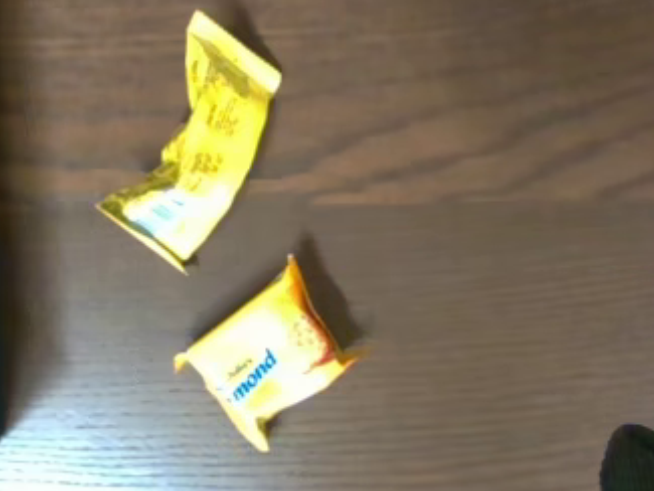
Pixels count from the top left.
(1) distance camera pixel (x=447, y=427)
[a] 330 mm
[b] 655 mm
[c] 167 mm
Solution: [a] 330 mm
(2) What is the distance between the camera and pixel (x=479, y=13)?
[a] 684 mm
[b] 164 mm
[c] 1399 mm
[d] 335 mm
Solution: [d] 335 mm
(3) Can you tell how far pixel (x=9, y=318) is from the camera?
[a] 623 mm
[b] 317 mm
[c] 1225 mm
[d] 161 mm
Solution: [b] 317 mm
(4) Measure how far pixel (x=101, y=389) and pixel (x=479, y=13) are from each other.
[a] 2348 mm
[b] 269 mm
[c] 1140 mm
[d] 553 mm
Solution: [b] 269 mm
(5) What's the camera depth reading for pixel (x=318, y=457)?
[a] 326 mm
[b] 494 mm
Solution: [a] 326 mm
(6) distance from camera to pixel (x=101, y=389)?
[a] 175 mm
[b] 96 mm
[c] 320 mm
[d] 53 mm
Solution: [c] 320 mm
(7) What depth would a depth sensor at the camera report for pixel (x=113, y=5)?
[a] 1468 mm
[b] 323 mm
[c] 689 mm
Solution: [b] 323 mm
